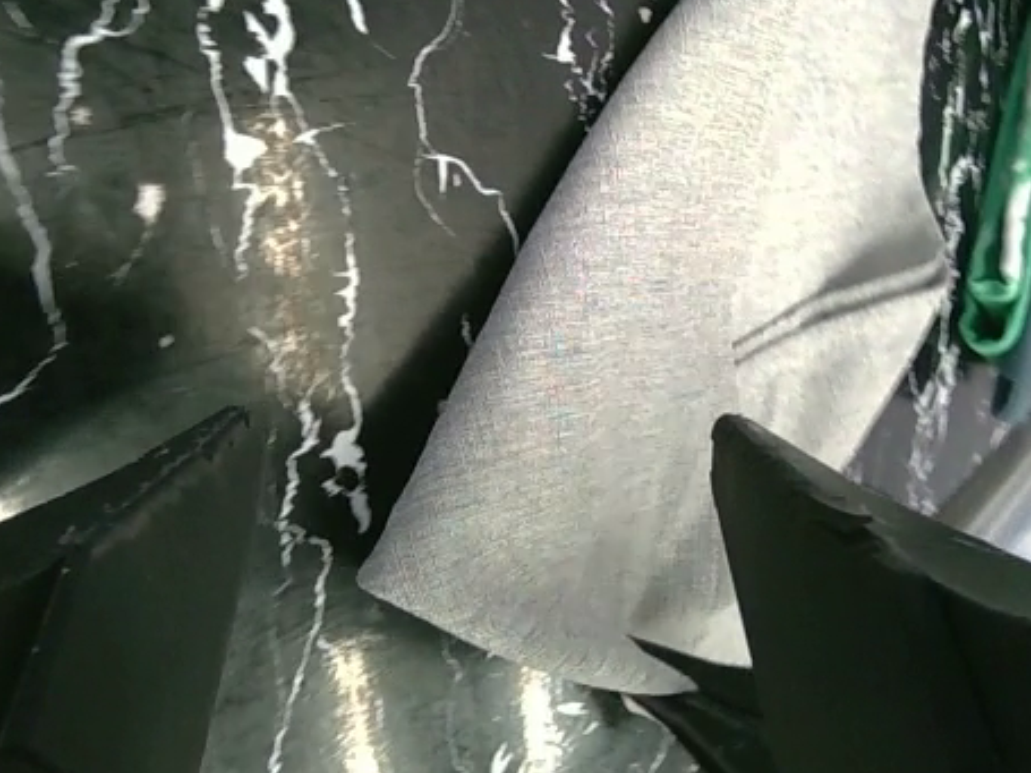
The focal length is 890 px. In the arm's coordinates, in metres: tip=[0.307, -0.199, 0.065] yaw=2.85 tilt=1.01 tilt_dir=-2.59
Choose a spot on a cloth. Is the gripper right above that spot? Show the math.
Cloth: at (1002, 277)
Where the gripper would land: (299, 376)
Offset right in the image ≈ 0.436 m
Offset up in the image ≈ -0.013 m (measured parallel to the ground, though from here the point appears above the landing spot)
Image right, in the arm's axes = (cos(yaw), sin(yaw)) = (cos(2.85), sin(2.85)) = (-0.958, 0.287)
Image up, in the arm's axes = (-sin(yaw), cos(yaw)) = (-0.287, -0.958)
Move = offset right * image right + offset up * image up = 0.436 * (-0.958, 0.287) + (-0.013) * (-0.287, -0.958) = (-0.414, 0.138) m
Goal = tip + move = (0.307, -0.199) + (-0.414, 0.138) = (-0.107, -0.061) m
Length of the move = sqrt((-0.414)^2 + 0.138^2) = 0.436 m
Lined up (within 0.02 m)? 0.436 >= 0.02, so no
